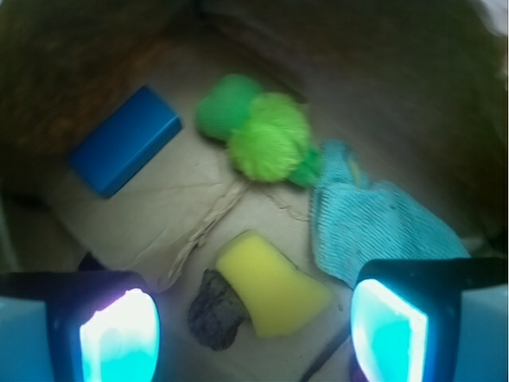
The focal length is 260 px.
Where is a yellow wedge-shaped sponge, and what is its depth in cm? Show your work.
Location: (281, 298)
Edge pixels: (245, 232), (302, 326)
Apparent size = √((302 − 245)² + (326 − 232)²) = 110 px
Real size ≈ 5.8 cm
Depth = focal length × real size / apparent size = 260 × 5.8 / 110 = 13.7 cm
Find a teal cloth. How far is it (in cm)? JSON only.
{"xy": [364, 220], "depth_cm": 15.1}
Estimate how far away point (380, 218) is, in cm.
15.1
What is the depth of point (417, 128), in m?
0.154
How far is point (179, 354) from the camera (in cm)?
14.8
